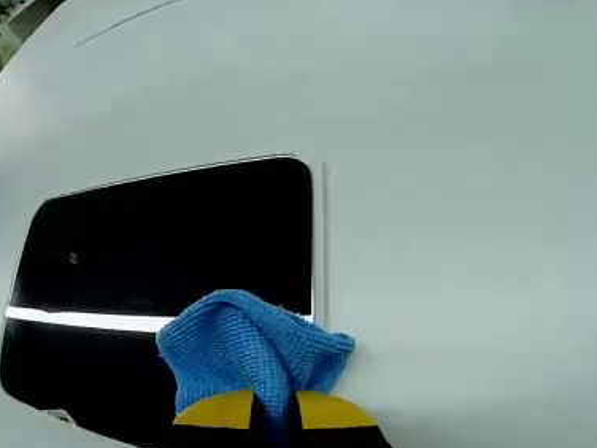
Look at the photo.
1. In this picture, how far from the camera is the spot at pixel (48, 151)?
~25.2 centimetres.
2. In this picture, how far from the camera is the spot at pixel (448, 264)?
~14.6 centimetres.
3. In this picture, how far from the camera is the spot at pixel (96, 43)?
~35.1 centimetres.
